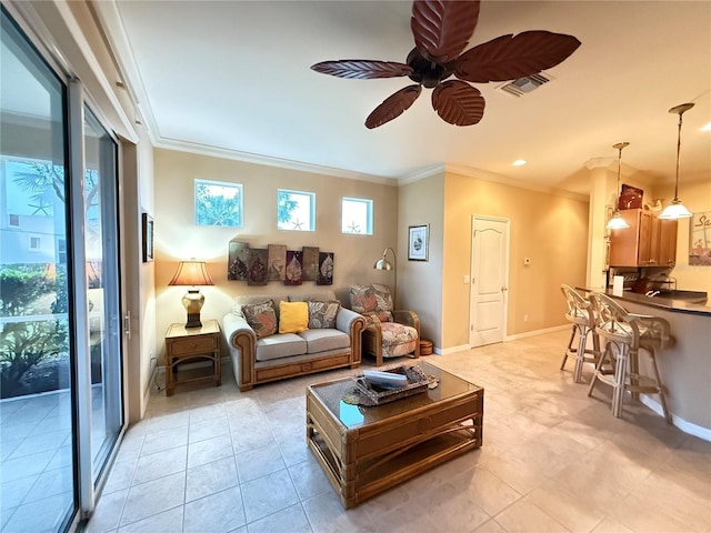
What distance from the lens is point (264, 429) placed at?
2.39 meters

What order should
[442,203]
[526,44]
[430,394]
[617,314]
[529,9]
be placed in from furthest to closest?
[442,203] > [617,314] > [430,394] > [529,9] > [526,44]

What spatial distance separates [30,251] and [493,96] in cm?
301

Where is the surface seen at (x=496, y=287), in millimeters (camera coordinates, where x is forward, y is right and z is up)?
(4758, 2276, -333)

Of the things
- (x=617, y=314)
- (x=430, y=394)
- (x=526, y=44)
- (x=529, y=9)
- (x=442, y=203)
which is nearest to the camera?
(x=526, y=44)

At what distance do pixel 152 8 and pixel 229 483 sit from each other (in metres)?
2.74

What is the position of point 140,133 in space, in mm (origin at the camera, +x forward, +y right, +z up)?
(2590, -1895, 1171)

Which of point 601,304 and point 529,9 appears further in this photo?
point 601,304

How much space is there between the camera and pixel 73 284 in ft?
5.06

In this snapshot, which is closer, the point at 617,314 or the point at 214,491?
the point at 214,491

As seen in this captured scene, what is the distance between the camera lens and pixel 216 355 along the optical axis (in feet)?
10.1

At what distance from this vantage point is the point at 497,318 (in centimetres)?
481

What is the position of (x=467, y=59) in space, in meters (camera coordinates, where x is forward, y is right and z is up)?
(1.45, 0.55, 1.02)

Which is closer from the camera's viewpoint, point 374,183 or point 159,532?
point 159,532

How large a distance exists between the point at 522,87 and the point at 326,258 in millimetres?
3010

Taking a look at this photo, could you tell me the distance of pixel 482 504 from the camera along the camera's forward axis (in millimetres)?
1666

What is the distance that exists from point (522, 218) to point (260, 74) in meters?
4.55

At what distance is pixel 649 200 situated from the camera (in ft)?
16.9

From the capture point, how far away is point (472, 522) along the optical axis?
5.09 feet

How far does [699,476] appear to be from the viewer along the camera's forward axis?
188cm

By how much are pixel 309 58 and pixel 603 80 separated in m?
2.10

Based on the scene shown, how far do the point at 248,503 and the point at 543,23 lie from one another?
10.5ft

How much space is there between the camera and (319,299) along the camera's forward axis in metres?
4.08
